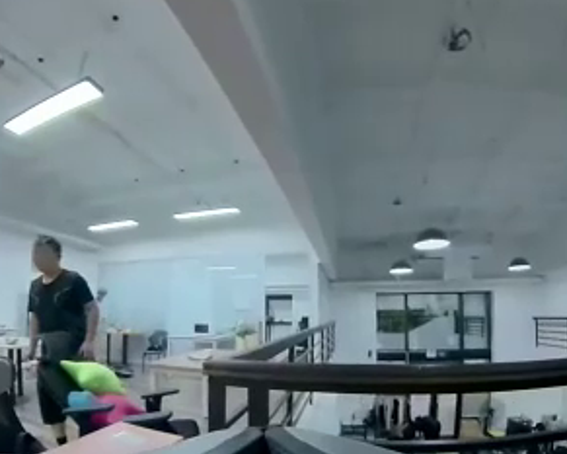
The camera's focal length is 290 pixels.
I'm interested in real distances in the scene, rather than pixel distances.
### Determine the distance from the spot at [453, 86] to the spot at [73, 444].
3.99 m

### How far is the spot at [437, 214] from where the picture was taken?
5.89 m, roughly.

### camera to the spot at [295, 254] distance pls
The depth is 5.54 m.

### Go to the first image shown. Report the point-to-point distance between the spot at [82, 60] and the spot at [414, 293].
Just about 7.46 m.

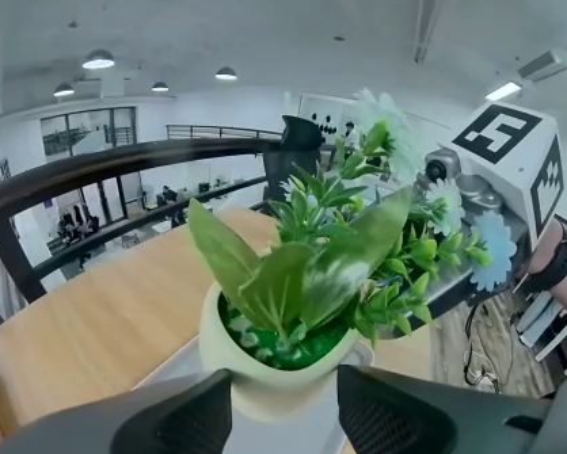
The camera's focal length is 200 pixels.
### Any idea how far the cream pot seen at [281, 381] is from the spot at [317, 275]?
About 0.05 m, straight-line.

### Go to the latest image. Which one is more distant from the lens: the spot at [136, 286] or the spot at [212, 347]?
The spot at [136, 286], by depth.

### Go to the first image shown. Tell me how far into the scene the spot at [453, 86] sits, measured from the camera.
The camera is 2.94 m from the spot at [453, 86].

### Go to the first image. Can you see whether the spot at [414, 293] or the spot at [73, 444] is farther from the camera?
The farther one is the spot at [414, 293].

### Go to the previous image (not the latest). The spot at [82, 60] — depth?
Somewhere near 2.64 m.

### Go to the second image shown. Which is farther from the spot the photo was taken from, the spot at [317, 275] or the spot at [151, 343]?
That's the spot at [151, 343].

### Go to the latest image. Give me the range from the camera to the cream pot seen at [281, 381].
Looks like 0.07 m.

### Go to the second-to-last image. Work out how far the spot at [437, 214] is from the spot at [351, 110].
I get 3.58 m.

